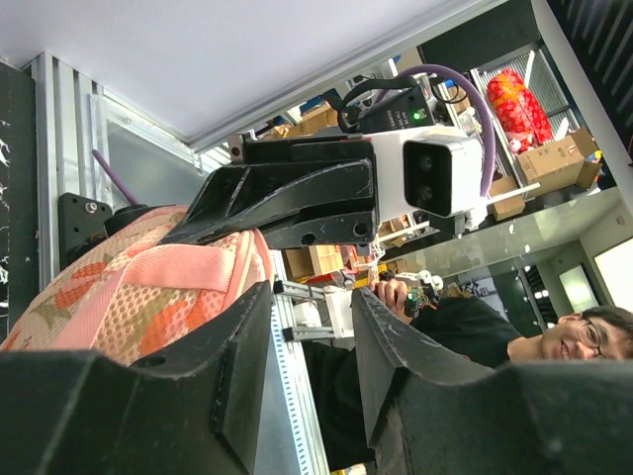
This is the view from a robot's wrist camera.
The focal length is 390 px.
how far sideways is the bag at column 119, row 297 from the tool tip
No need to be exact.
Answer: left: 8 cm
